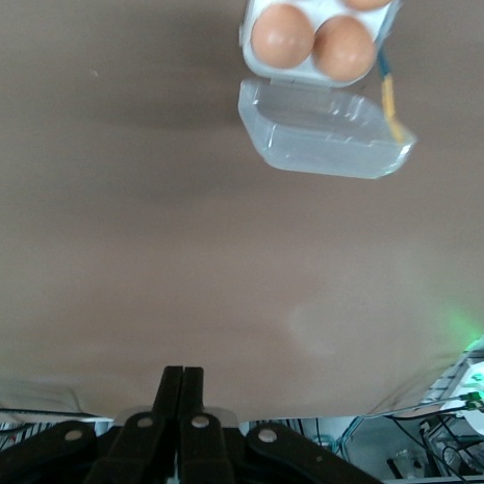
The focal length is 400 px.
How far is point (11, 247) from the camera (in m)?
0.43
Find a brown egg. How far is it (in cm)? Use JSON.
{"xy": [283, 33], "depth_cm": 26.9}
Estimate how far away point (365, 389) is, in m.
0.73
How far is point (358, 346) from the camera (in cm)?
62.8
